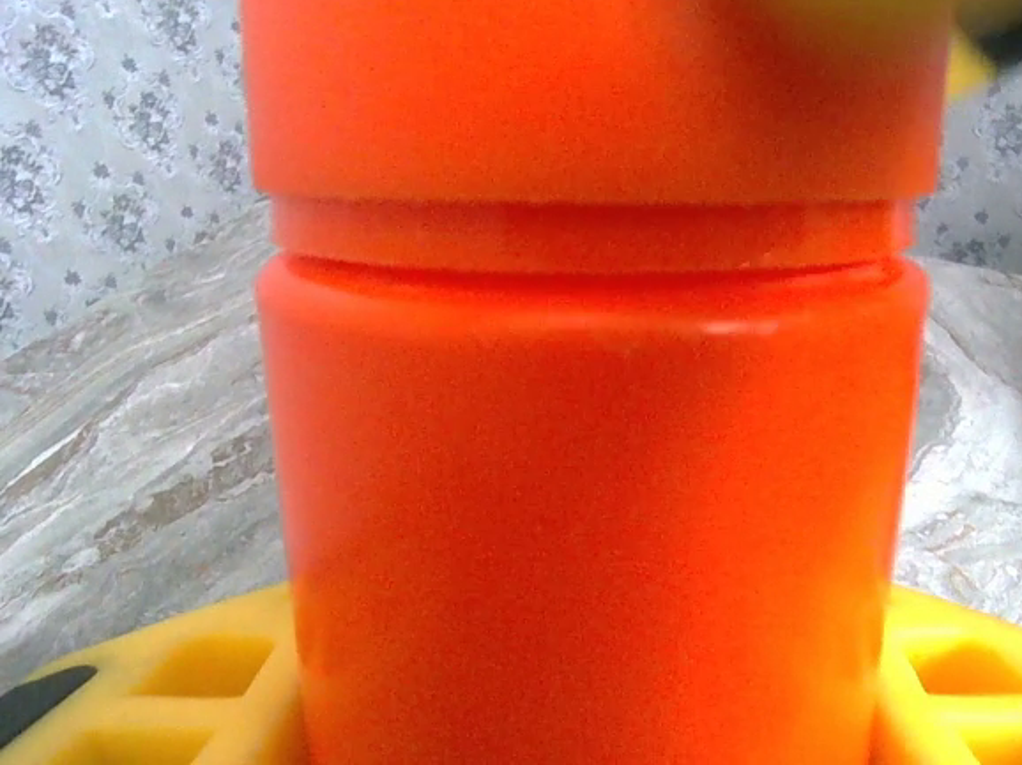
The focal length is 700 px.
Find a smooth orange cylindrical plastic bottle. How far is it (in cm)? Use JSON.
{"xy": [591, 297], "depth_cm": 4.3}
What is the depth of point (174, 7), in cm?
56.7
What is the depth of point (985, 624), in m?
0.070
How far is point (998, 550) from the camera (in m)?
0.370
